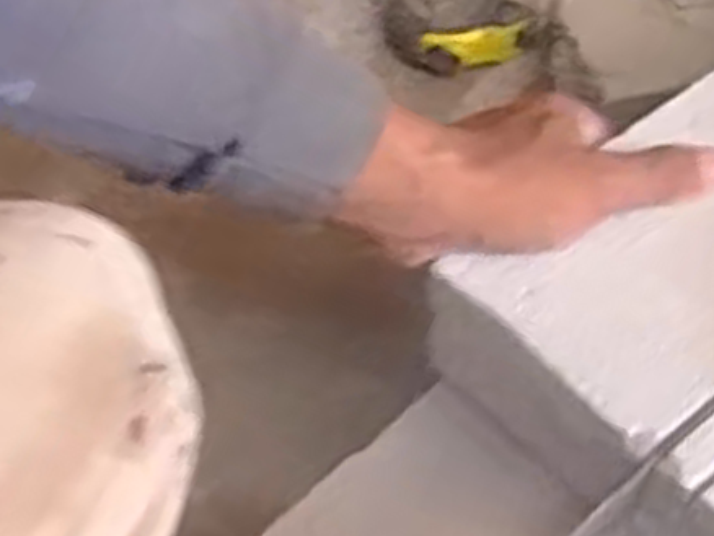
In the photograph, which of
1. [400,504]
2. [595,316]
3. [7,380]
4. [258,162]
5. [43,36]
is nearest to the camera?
[7,380]

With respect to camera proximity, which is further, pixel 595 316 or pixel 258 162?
pixel 595 316

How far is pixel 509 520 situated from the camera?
1.817 feet

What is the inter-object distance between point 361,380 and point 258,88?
0.949 ft

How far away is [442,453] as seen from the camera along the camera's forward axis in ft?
1.865

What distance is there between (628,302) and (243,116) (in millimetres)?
180

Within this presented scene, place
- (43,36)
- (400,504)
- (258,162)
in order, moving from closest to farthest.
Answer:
(43,36) < (258,162) < (400,504)

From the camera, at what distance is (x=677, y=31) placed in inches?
28.62

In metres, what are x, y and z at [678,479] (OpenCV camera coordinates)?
(0.120, 0.079, 0.450)

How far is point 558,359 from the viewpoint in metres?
0.476

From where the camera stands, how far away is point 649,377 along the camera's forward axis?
1.536 feet

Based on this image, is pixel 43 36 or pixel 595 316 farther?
pixel 595 316

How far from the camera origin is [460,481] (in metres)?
0.563

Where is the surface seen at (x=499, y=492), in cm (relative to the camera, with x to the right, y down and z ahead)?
(6.6, 10.4, 55.9)

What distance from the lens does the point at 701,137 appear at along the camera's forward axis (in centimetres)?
53.1

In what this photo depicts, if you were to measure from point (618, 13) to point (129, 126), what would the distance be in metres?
0.422

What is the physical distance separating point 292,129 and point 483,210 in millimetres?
93

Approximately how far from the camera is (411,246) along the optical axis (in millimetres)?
494

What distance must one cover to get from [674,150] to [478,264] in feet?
0.333

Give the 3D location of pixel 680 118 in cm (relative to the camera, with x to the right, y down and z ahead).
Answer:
(14.4, -6.7, 53.7)

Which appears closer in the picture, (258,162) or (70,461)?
(70,461)

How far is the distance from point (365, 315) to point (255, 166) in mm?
266

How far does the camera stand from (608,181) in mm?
496
